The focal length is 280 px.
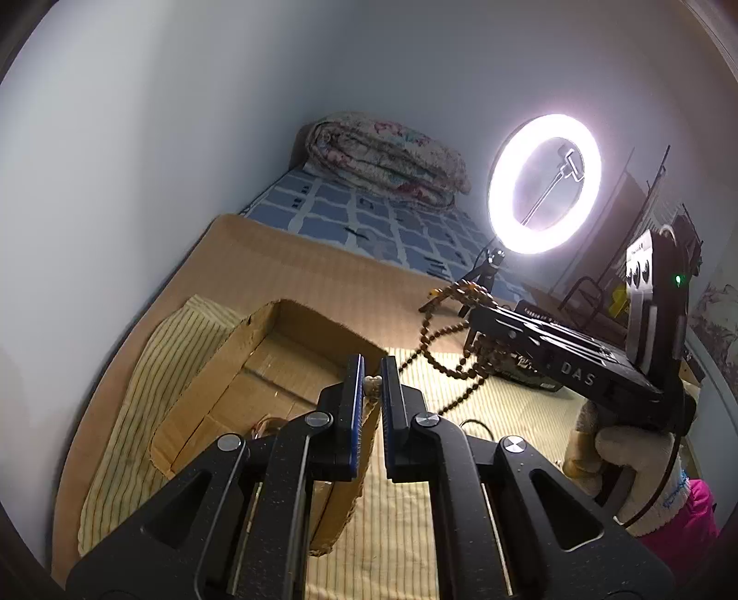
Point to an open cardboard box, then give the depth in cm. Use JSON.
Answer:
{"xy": [258, 369], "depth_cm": 31.9}

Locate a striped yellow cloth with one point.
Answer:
(138, 416)

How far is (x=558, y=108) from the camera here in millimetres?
1220

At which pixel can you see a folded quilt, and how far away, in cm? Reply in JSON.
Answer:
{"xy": [383, 157], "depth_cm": 108.7}

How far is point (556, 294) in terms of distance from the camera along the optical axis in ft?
6.979

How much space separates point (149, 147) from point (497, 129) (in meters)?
1.684

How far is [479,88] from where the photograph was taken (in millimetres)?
1193

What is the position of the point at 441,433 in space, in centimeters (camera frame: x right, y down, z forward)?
(2.0, 4.0, 7.2)

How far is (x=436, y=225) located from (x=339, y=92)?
0.872 meters

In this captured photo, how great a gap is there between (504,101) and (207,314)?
5.735 feet

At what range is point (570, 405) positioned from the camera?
487 mm

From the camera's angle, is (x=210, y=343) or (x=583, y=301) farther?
(x=583, y=301)

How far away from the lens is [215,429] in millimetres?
239

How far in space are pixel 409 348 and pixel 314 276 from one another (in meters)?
0.219

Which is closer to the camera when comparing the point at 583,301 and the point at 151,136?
the point at 151,136

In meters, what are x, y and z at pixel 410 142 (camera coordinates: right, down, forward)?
(0.165, -0.604, 1.044)

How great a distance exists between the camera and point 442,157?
1.074 m

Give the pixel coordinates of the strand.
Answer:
(428, 356)

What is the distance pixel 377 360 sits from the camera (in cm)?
35.6

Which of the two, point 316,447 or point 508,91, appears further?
point 508,91

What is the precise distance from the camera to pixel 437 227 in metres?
1.137
